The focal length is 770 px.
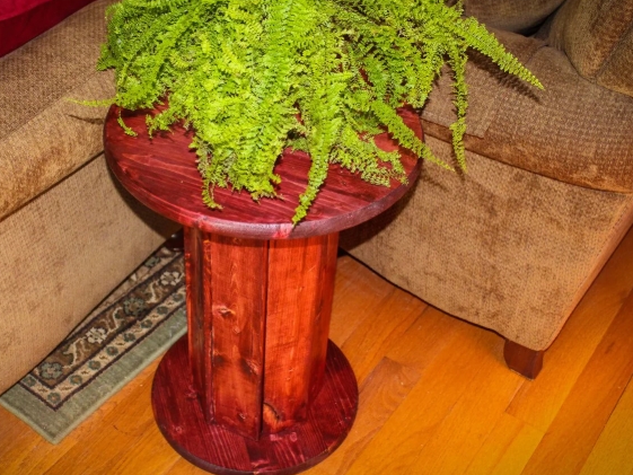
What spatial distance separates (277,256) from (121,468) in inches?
23.9

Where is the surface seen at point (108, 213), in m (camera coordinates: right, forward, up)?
(-0.44, 1.61, 0.05)

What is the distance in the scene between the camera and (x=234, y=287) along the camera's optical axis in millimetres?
1300

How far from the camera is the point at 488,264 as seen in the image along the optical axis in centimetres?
164

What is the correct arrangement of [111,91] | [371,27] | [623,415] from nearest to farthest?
1. [371,27]
2. [111,91]
3. [623,415]

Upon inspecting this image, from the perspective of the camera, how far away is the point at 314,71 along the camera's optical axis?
1015 mm

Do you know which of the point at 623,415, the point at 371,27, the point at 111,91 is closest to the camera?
the point at 371,27

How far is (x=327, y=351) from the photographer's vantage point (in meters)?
1.74

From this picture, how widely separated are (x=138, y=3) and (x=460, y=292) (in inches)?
38.5

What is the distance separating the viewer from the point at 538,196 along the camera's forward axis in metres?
1.48

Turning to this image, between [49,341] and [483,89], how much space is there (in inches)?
39.7

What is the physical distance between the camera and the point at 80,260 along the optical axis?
1.58 meters

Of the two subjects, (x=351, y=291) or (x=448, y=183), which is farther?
(x=351, y=291)

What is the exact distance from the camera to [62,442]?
1.57 metres

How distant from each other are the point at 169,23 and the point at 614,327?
1.36 m

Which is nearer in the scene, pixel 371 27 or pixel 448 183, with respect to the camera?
pixel 371 27

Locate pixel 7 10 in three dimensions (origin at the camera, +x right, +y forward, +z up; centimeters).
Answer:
(-56, 137, 41)

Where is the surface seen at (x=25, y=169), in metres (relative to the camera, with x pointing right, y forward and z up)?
(-0.48, 1.26, 0.11)

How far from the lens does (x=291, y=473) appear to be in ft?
5.04

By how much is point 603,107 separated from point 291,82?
0.63 meters

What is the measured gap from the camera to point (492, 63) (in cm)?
143

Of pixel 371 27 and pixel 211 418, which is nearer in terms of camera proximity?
pixel 371 27

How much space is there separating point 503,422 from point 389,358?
0.29 metres
